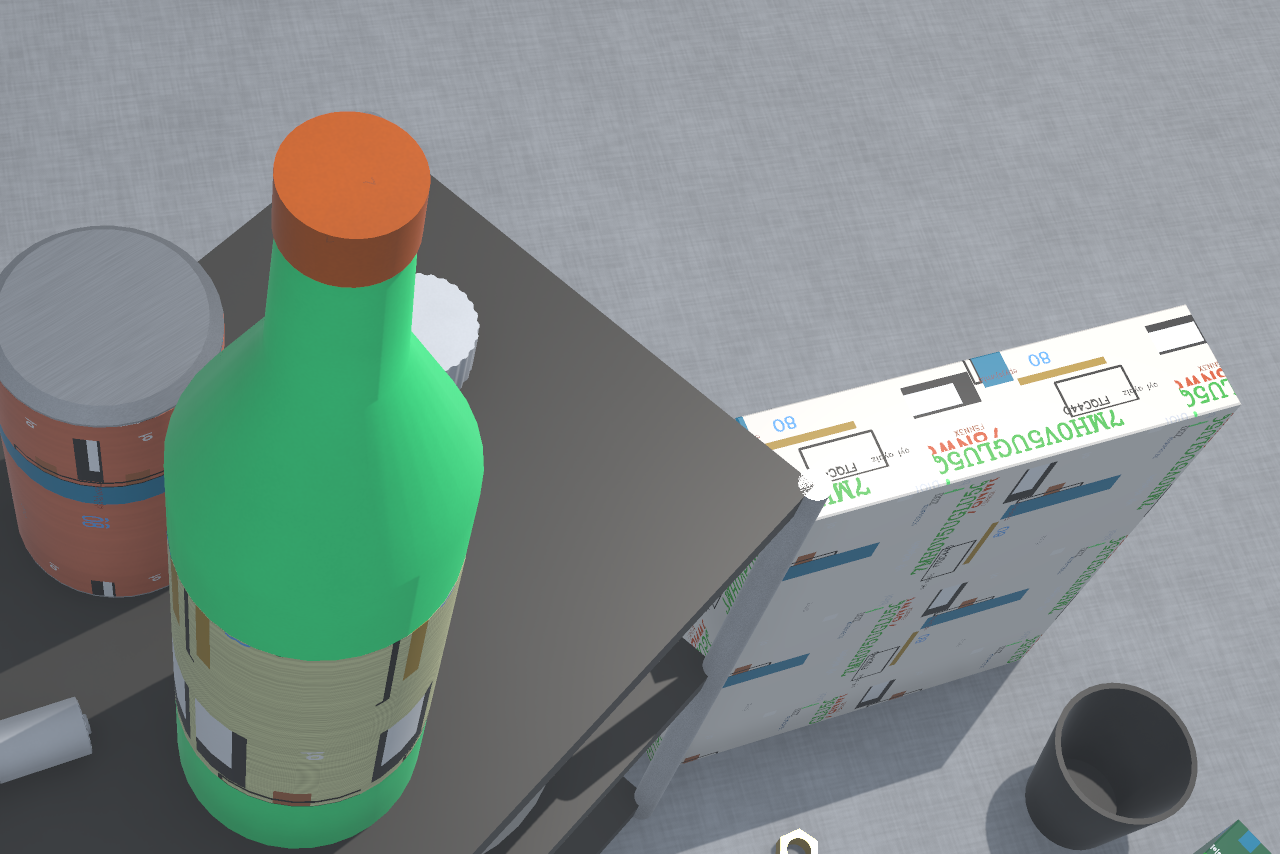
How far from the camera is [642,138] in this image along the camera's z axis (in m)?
1.240

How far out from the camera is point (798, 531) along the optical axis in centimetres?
75.0

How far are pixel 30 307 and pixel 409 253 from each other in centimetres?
20.9

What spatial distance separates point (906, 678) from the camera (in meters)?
1.061

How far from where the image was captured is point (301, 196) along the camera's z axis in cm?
39.1

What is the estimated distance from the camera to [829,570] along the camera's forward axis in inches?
34.14

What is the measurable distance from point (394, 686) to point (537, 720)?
0.135m

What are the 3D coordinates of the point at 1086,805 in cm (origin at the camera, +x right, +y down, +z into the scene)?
(21.6, 18.3, 99.7)

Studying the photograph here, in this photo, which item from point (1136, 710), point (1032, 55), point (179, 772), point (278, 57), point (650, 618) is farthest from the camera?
point (1032, 55)

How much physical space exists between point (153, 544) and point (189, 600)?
0.423 feet

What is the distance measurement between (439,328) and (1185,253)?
2.279ft

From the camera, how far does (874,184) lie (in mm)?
1254

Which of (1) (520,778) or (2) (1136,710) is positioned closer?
(1) (520,778)

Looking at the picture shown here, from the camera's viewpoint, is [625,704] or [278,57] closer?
[625,704]

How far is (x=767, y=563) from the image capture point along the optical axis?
0.778 meters

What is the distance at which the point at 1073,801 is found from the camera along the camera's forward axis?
1.006m

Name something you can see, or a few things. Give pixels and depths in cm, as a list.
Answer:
- box (960, 515): 86.6 cm
- cup (1110, 767): 107.7 cm

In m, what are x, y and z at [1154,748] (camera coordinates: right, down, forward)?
(0.261, 0.163, 1.045)
